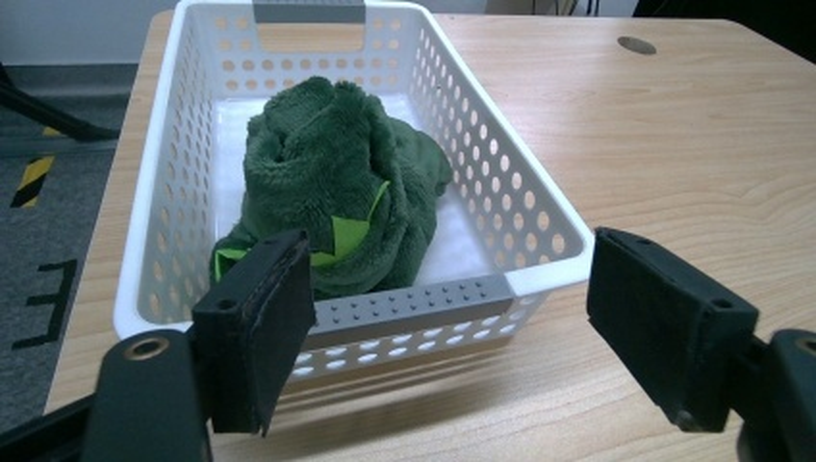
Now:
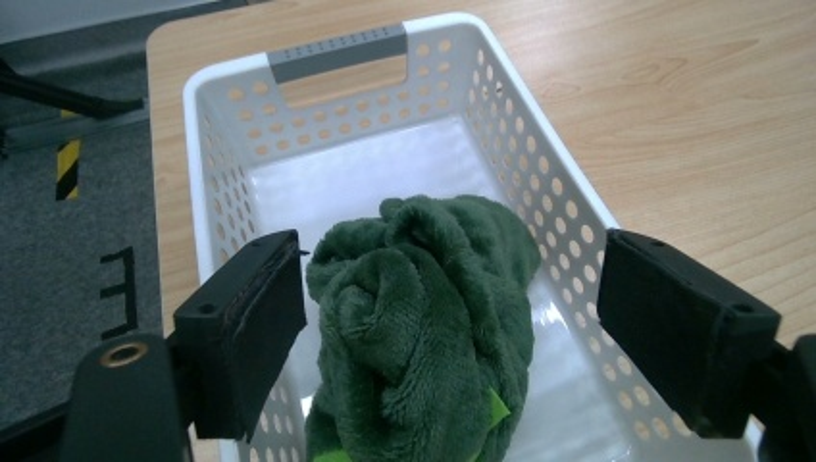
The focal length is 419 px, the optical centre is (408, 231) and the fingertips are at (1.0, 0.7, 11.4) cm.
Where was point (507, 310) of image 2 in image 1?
[412, 185]
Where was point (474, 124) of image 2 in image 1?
[415, 96]
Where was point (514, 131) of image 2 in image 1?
[446, 89]
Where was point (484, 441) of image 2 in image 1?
[368, 226]
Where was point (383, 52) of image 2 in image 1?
[346, 18]
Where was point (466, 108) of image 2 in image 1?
[410, 83]
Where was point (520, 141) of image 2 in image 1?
[450, 95]
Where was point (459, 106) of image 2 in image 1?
[404, 85]
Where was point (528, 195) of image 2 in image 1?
[455, 142]
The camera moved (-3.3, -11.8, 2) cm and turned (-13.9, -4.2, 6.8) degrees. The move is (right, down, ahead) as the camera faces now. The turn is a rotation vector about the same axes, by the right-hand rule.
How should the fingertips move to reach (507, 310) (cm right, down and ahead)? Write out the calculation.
In image 1: (412, 185)
Lens distortion: small
Corrected for the turn = (412, 185) rotated by (13.9, 4.2, -6.8) degrees = (432, 75)
Parallax in y = 75 - 310 = -235 px
Pixels from centre = 75 - 231 = -156 px
Depth = (focal length * move down - pixels from centre * move ahead) / parallax = (419 * (-11.8) - (-156) * 2) / (-235) = (-4944.2 - (-312)) / (-235) = -4632.2 / (-235) = 19.7 cm
Right of the camera = (x - centre x) * depth / focal length = (507 - 408) * 19.7 / 419 = 4.7 cm
Down from the camera = (y - centre y) * depth / focal length = (310 - 231) * 19.7 / 419 = 3.7 cm
Offset = (right, down, depth) - fingertips = (4.7, 3.7, 19.7) - (1.0, 0.7, 11.4) = (3.7, 3.0, 8.3) cm
Is that point where the fingertips would close? no
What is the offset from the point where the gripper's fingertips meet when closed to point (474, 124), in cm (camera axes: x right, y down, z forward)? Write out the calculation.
In image 1: (415, 96)
Lens distortion: small
Corrected for the turn = (415, 96) rotated by (13.9, 4.2, -6.8) degrees = (424, -31)
Parallax in y = -31 - 124 = -155 px
Pixels from centre = -31 - 231 = -262 px
Depth = (focal length * move down - pixels from centre * move ahead) / parallax = (419 * (-11.8) - (-262) * 2) / (-155) = (-4944.2 - (-524)) / (-155) = -4420.2 / (-155) = 28.5 cm
Right of the camera = (x - centre x) * depth / focal length = (474 - 408) * 28.5 / 419 = 4.5 cm
Down from the camera = (y - centre y) * depth / focal length = (124 - 231) * 28.5 / 419 = -7.3 cm
Offset = (right, down, depth) - fingertips = (4.5, -7.3, 28.5) - (1.0, 0.7, 11.4) = (3.5, -8.0, 17.1) cm
Is that point where the fingertips would close? no
